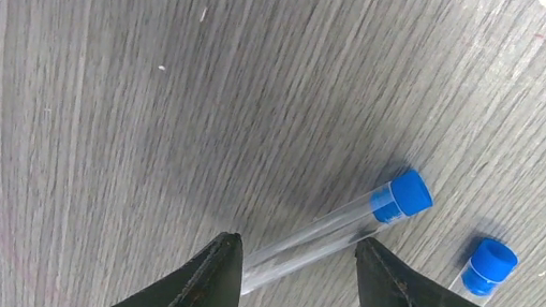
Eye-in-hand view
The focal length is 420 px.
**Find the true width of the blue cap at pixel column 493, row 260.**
1.3 centimetres

